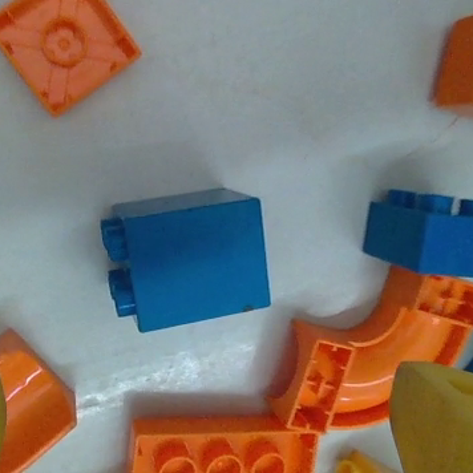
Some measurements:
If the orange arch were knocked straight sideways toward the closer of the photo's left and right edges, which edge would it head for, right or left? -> Right.
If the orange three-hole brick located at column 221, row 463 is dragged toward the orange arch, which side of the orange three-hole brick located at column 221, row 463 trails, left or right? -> Left.
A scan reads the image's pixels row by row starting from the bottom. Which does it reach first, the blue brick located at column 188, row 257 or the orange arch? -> The orange arch.
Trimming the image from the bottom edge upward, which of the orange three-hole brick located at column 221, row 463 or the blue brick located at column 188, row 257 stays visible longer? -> The blue brick.
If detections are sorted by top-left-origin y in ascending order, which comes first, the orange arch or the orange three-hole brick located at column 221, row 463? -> The orange arch.
